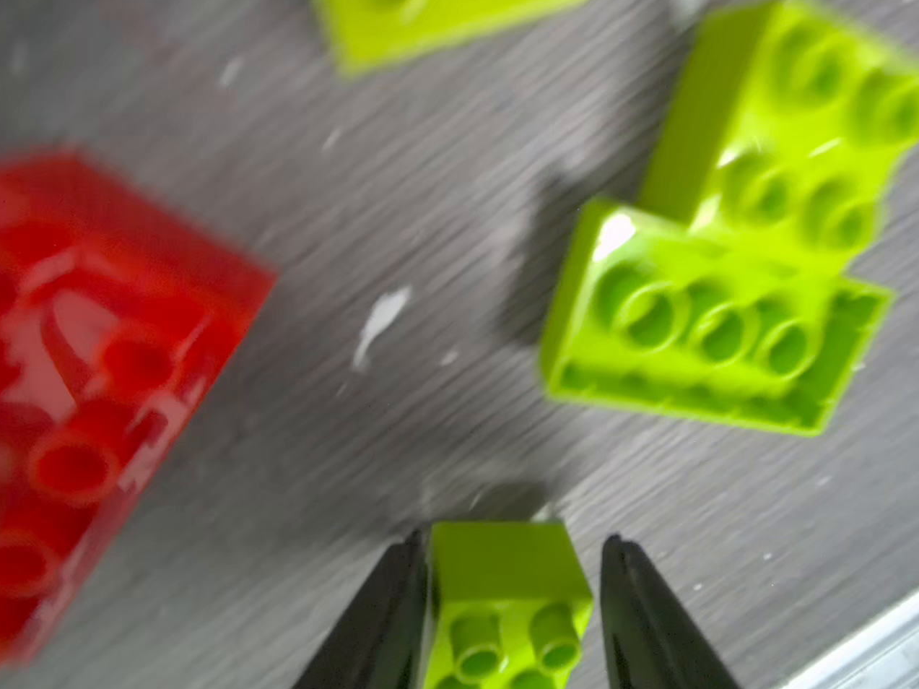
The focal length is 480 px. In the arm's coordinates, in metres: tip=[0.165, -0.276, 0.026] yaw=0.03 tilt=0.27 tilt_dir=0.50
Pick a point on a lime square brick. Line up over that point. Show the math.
Lime square brick: pixel (513, 596)
Spot straight below the gripper: (504, 573)
Offset right in the image ≈ 0.000 m
Offset up in the image ≈ 0.001 m
Image right, in the arm's axes = (cos(yaw), sin(yaw)) = (cos(0.03), sin(0.03)) = (1.000, 0.030)
Image up, in the arm's axes = (-sin(yaw), cos(yaw)) = (-0.030, 1.000)
Move = offset right × image right + offset up × image up = 0.000 × (1.000, 0.030) + 0.001 × (-0.030, 1.000) = (0.000, 0.001) m
New position = tip + move = (0.165, -0.276) + (0.000, 0.001) = (0.165, -0.275) m
Length of the move = √(0.000² + 0.001²) = 0.001 m
Lined up to begin with (within 0.02 m)? 0.001 < 0.02, so yes
